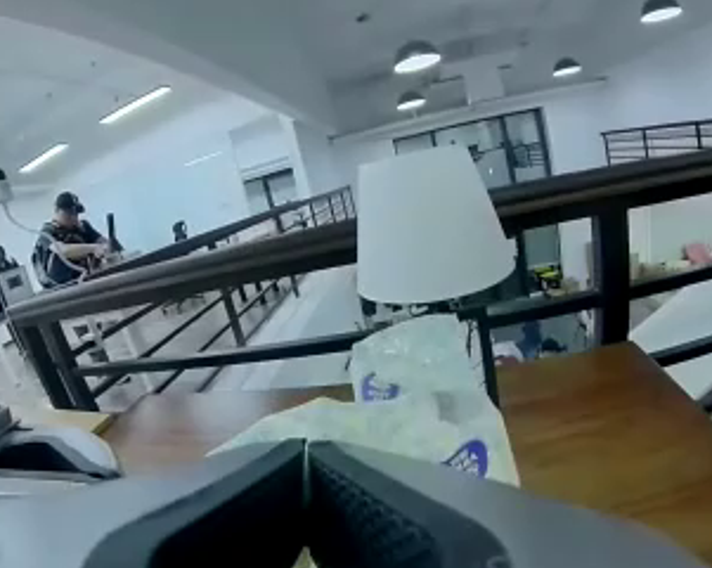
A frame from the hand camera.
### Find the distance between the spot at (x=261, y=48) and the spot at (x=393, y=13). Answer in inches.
70.0 in.

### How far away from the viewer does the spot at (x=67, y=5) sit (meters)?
1.042 m.

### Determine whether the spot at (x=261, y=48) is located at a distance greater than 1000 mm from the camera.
Yes.

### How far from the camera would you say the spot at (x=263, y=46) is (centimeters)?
288.4 cm.

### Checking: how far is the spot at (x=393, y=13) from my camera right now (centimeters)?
356.4 cm.

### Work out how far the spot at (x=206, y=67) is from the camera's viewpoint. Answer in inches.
88.7 in.

